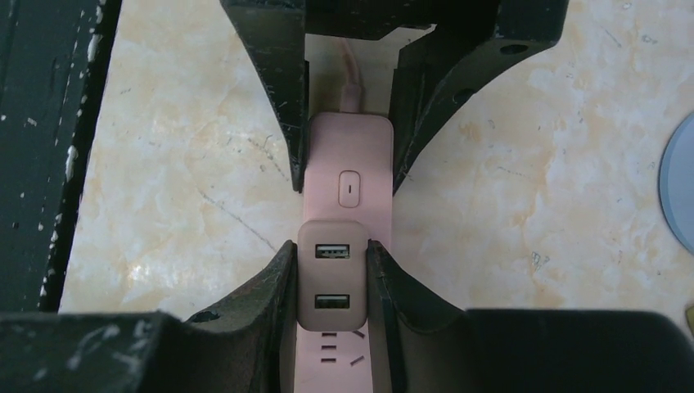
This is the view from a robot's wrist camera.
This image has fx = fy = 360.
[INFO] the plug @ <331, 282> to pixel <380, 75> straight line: 13.1 cm
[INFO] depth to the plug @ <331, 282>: 12.6 cm
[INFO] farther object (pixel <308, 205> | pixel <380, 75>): Pixel <380, 75>
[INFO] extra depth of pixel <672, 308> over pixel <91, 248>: 3.1 cm
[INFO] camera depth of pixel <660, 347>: 3.3 cm
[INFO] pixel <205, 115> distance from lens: 19.7 cm
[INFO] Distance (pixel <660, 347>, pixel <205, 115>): 20.5 cm
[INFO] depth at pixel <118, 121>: 19.3 cm
